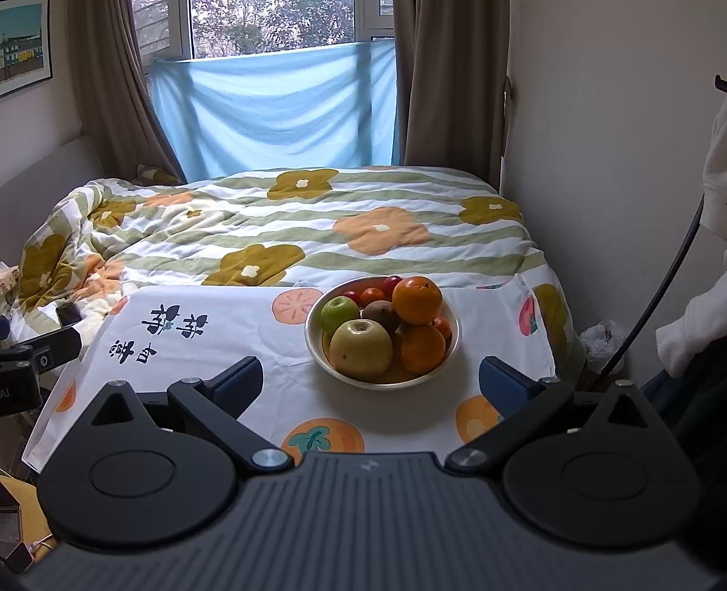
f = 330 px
**Question:** What's the straight distance from the green apple at (340, 313) over to the kiwi at (380, 314) (centimetres)?
**Answer:** approx. 5.5 centimeters

**Question:** Can you tell how far the kiwi at (380, 314) is from the camera (centimetres)?
**Answer:** approx. 40.1 centimeters

**Question:** Range to point (409, 124) (centimetres)?
**Answer:** approx. 143.7 centimeters

**Question:** Check whether the yellow apple at (360, 349) lies at a greater depth than the green apple at (340, 313).
**Answer:** no

**Question:** Which one is more in the foreground, point (540, 14) or the metal bowl at (318, 350)?
**Answer:** the metal bowl at (318, 350)

